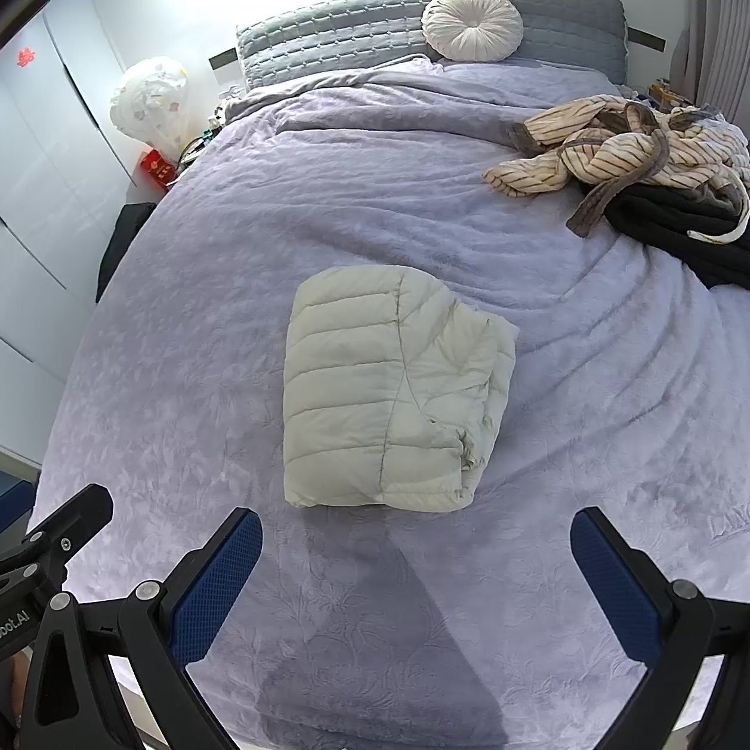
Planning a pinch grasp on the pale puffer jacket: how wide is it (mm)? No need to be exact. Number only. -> 289
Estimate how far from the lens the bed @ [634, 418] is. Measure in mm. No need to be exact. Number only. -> 443
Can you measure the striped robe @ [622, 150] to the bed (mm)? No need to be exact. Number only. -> 506
